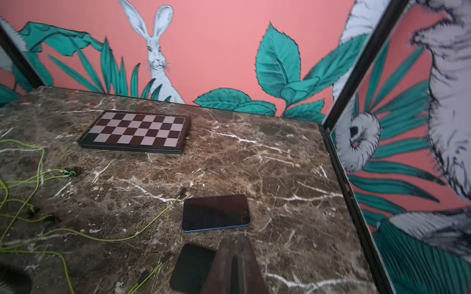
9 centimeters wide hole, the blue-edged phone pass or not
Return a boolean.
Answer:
true
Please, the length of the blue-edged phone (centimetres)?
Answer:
~14.6 centimeters
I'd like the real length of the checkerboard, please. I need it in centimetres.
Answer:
~27.9 centimeters
